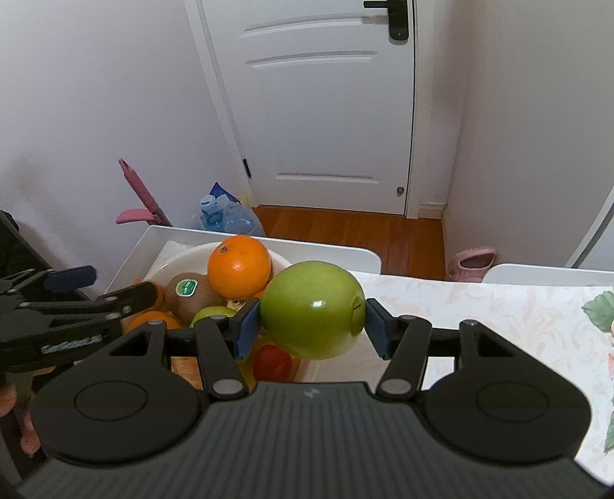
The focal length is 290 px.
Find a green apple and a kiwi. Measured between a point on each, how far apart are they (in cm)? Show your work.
Green apple: pixel (312, 305), depth ~ 11.2 cm
Kiwi: pixel (188, 291), depth ~ 23.2 cm
Offset in the image plane ~ 10.9 cm
Depth offset = 23.2 - 11.2 = 12.0 cm
Total distance = sqrt(offset in the image plane**2 + depth offset**2) = sqrt(10.9**2 + 12.0**2) = 16.2 cm
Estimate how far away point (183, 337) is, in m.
0.09
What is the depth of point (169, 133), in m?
0.87
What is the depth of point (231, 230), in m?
0.86
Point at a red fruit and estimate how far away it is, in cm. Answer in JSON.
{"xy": [271, 362], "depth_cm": 19.6}
